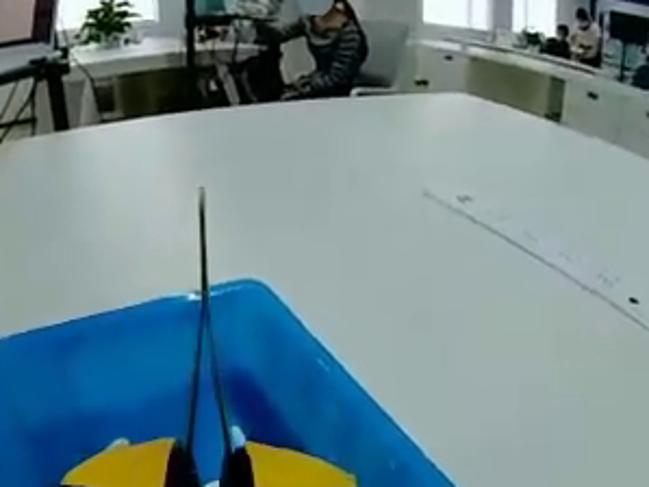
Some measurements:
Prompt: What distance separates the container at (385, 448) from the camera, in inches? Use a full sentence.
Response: The container at (385, 448) is at a depth of 5.3 inches.

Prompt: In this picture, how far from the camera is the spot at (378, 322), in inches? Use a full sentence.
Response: The range from the camera to the spot at (378, 322) is 10.5 inches.

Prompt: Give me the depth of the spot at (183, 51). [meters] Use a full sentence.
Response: The estimated depth of the spot at (183, 51) from the camera is 1.997 meters.

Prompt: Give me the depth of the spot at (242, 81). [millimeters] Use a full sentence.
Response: From where the picture was taken, the spot at (242, 81) is about 2311 millimeters away.

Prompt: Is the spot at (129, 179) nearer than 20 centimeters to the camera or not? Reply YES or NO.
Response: NO

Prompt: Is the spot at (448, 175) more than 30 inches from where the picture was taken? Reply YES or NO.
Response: NO

